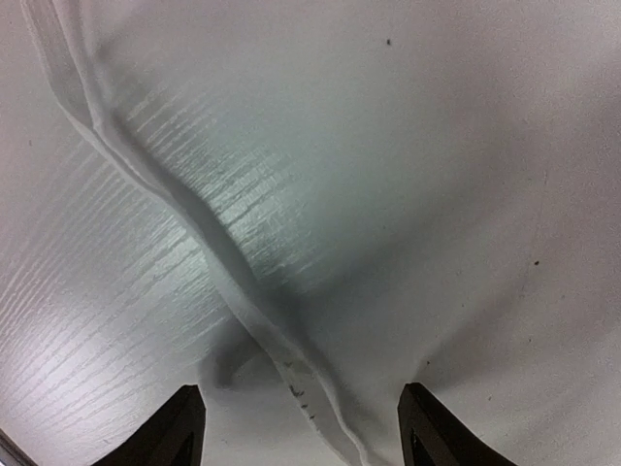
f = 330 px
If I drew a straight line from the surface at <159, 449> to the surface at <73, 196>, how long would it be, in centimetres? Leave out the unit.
7.5
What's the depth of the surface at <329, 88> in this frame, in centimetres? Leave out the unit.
7.4
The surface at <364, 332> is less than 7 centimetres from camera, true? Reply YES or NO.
NO.
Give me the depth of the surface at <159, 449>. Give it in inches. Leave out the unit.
2.4
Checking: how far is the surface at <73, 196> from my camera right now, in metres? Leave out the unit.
0.085
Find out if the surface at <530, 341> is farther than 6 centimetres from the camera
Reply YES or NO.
YES.
